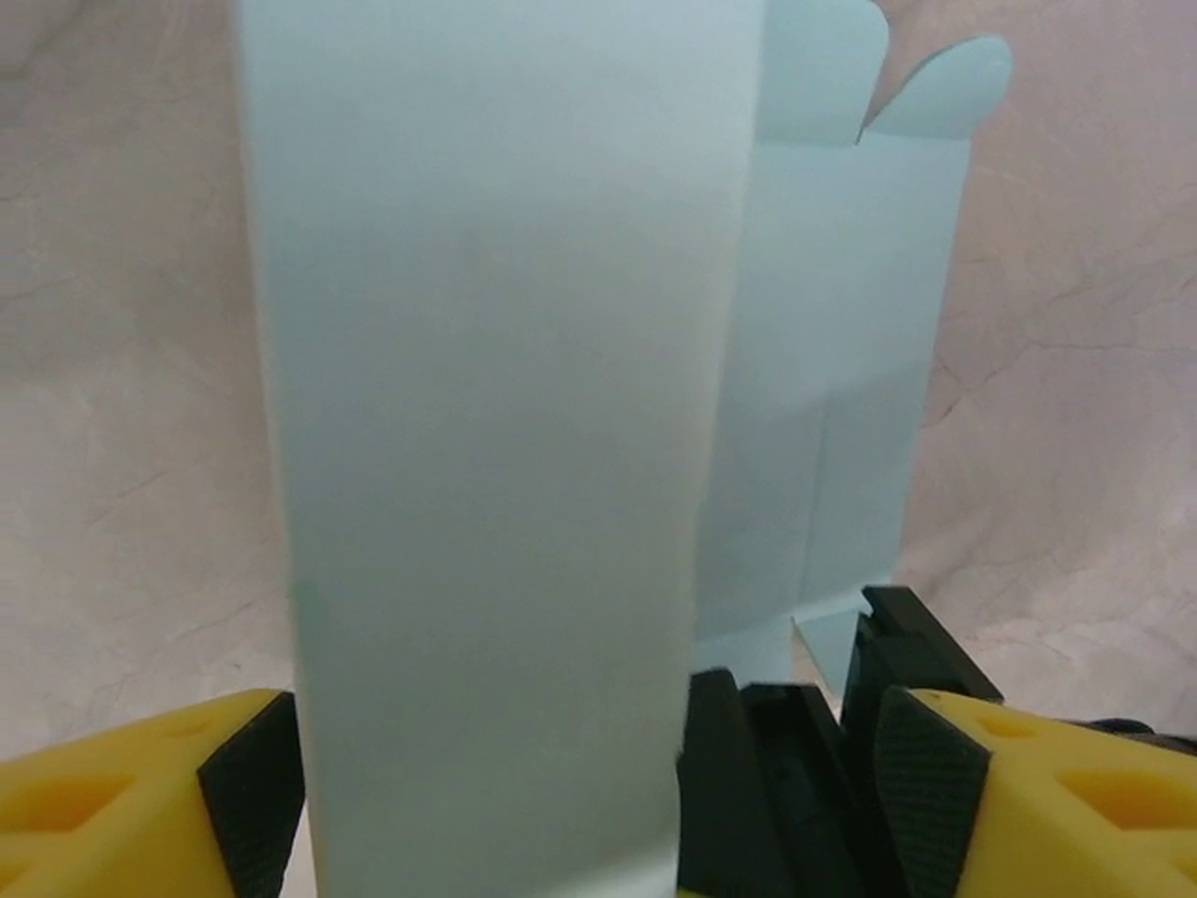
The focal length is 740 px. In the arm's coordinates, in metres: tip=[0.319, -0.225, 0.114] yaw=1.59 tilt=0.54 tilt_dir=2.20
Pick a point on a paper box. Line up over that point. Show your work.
Paper box: at (487, 373)
Going straight down, the gripper lands at: (416, 542)
Gap right in the picture ≈ -0.014 m (measured in the arm's xy plane; from this camera angle, the point appears right of the landing spot)
Gap up in the picture ≈ 0.045 m
Picture right, in the arm's axes = (cos(yaw), sin(yaw)) = (cos(1.59), sin(1.59)) = (-0.019, 1.000)
Picture up, in the arm's axes = (-sin(yaw), cos(yaw)) = (-1.000, -0.019)
Move = gap right × picture right + gap up × picture up = -0.014 × (-0.019, 1.000) + 0.045 × (-1.000, -0.019) = (-0.045, -0.015) m
Target = tip + move = (0.319, -0.225) + (-0.045, -0.015) = (0.274, -0.240) m
Distance to move = √((-0.045)² + (-0.015)²) = 0.047 m
Already lined up (within 0.02 m)? 0.047 ≥ 0.02, so no
